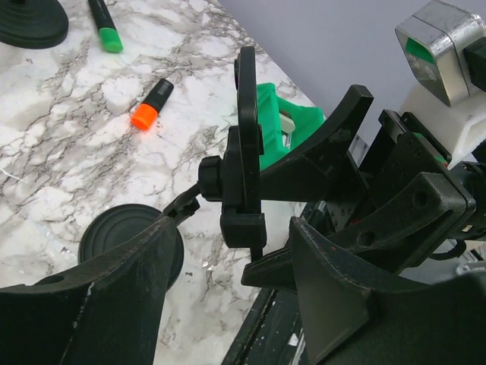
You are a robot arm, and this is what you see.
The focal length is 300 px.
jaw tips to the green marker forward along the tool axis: 37.3 cm
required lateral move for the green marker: left
